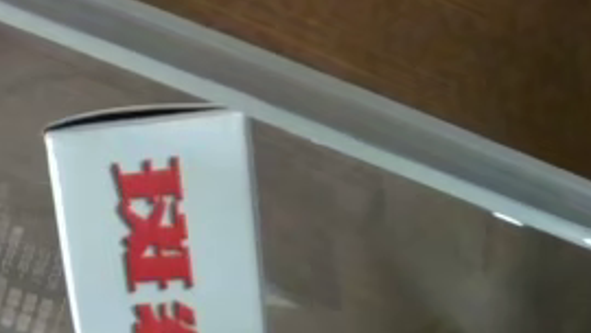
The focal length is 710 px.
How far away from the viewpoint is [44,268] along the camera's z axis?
6.60 inches

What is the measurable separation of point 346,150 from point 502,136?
1.42 inches

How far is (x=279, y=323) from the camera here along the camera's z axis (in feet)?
0.57

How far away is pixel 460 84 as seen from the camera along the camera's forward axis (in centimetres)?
17.1

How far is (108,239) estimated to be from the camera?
0.08 m

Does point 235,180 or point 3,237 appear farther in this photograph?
point 3,237

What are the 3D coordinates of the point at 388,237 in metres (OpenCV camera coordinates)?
(0.022, 0.018, 0.174)

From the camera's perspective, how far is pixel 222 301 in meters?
0.08

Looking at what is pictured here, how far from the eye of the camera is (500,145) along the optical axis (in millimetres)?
174

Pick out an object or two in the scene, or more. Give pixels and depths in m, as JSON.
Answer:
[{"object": "container", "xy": [447, 163], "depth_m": 0.173}, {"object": "white red-lettered box", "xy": [158, 272], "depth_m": 0.078}]

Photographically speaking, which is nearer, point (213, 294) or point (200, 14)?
point (213, 294)

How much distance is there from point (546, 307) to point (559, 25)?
0.219ft

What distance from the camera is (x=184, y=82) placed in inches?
6.42

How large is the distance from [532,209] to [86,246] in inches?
4.98

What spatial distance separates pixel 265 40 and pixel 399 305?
72 millimetres

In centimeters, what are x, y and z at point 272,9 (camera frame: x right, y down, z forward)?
(-0.6, -3.4, 16.4)

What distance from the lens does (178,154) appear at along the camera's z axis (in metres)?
0.08
